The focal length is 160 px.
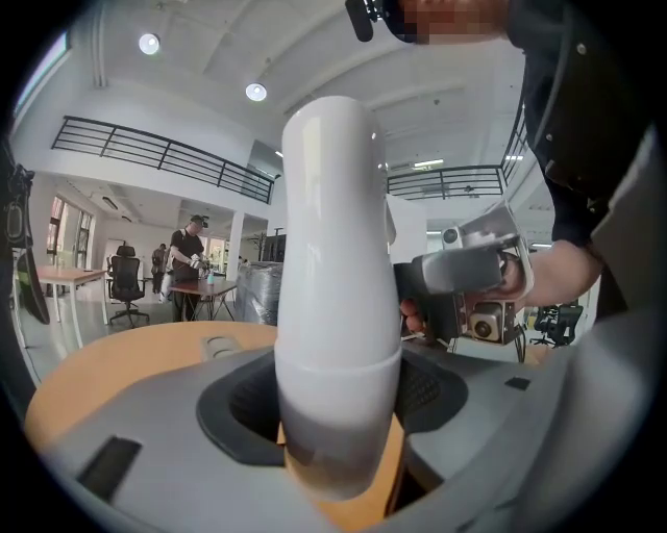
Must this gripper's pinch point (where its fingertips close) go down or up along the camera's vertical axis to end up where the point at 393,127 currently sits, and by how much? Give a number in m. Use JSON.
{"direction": "up", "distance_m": 5.865}

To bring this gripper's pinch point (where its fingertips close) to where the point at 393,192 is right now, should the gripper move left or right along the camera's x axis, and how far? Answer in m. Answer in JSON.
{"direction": "right", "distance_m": 2.149}

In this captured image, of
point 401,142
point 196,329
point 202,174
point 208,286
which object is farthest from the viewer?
point 401,142

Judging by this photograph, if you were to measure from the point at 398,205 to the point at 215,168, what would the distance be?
572.2cm

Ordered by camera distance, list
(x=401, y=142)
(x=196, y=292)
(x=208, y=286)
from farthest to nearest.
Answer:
(x=401, y=142) > (x=208, y=286) > (x=196, y=292)

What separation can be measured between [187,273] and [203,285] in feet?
1.704

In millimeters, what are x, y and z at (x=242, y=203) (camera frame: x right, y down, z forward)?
(-3190, -2098, 4849)

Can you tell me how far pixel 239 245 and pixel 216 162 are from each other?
2.978m

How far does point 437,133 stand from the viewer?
4.848 metres

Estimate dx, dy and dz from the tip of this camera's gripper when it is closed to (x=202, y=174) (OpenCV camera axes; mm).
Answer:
(-4164, -2889, 3614)

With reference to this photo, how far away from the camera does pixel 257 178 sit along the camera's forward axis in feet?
18.130

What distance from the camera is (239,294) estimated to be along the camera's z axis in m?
1.909

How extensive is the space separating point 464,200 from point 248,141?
7741mm

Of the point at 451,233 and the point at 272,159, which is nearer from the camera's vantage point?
the point at 451,233

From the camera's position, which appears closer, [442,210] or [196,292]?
[196,292]

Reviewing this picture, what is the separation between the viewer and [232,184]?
459.1cm

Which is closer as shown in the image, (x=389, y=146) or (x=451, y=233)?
(x=451, y=233)

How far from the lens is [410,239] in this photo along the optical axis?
2.747m

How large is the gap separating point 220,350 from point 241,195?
5.773 meters

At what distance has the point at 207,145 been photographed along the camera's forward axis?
3.634 m

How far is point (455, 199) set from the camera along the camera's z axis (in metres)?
3.733

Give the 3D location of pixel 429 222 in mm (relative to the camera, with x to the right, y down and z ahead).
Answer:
(2986, -1277, 4344)

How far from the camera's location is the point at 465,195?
3785 mm

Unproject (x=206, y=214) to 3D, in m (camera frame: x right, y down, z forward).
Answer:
(-5.192, -1.988, 5.263)

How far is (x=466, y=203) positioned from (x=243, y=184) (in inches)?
290.61

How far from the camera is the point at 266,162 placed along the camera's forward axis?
6.742 meters

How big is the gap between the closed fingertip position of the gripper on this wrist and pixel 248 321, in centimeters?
202.2
